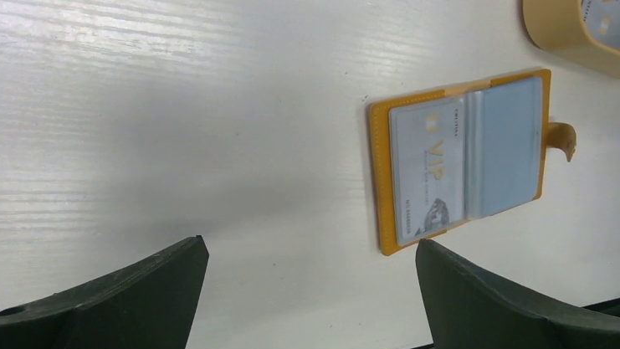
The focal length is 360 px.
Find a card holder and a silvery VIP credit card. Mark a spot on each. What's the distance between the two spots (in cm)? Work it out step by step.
Card holder: pixel (460, 137), depth: about 24.6 cm
Silvery VIP credit card: pixel (426, 123), depth: about 23.1 cm
Gap in the image plane: about 2.8 cm
Depth gap = 24.6 - 23.1 = 1.5 cm
Distance = sqrt(gap in the image plane^2 + depth gap^2) = sqrt(2.8^2 + 1.5^2) = 3.2 cm
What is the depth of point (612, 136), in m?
0.336
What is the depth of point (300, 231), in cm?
22.5
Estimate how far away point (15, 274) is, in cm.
16.8
